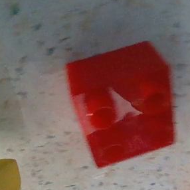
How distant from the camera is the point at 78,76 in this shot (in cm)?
8.3

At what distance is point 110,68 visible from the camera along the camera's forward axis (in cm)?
8.2

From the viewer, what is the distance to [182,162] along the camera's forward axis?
0.444 ft

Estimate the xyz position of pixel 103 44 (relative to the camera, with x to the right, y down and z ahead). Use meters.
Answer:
(0.003, -0.018, 0.089)

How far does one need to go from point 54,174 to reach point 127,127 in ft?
0.181

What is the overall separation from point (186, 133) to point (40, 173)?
0.070 meters

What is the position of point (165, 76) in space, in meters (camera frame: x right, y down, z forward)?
(0.021, -0.006, 0.076)

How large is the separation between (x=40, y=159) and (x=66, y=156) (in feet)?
0.037

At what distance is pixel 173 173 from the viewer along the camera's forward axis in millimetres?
139

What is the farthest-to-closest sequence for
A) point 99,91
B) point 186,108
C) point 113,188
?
point 113,188
point 186,108
point 99,91

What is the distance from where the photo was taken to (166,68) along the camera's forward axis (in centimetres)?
7.6

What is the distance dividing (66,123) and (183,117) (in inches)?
2.07

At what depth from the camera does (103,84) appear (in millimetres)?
77

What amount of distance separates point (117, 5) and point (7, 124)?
6.0 centimetres

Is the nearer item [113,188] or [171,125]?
[171,125]

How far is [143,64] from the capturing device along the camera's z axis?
79 mm

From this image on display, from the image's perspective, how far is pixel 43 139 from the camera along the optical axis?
0.109 meters

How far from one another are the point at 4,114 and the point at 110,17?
0.052 m

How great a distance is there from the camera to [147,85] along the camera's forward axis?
0.076 meters

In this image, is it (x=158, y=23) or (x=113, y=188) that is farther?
(x=113, y=188)

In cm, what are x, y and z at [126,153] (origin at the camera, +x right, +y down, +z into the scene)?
(1.1, 2.0, 8.8)

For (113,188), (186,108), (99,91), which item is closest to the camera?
(99,91)

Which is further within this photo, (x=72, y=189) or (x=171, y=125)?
(x=72, y=189)
